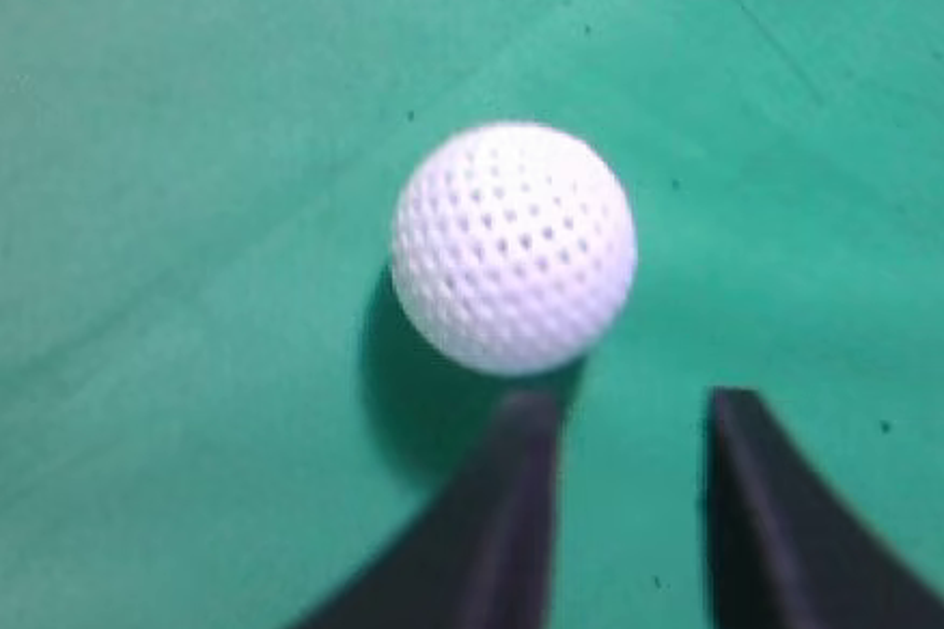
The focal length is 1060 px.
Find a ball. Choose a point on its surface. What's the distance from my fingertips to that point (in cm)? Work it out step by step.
Where the fingertips would meet: pixel (640, 472), depth ≈ 12.0 cm
Ball: pixel (514, 225), depth ≈ 15.2 cm
Forward = object depth - fingertip depth = 15.2 - 12.0 = 3.2 cm
Right of the fingertips ≈ -1.8 cm
Down from the fingertips ≈ -2.7 cm
Distance = sqrt(forward^2 + right^2 + down^2) = sqrt(3.2^2 + (-1.8)^2 + (-2.7)^2) = 4.6 cm
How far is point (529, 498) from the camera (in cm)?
9.3
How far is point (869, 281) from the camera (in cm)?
20.9
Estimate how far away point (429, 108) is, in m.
0.191
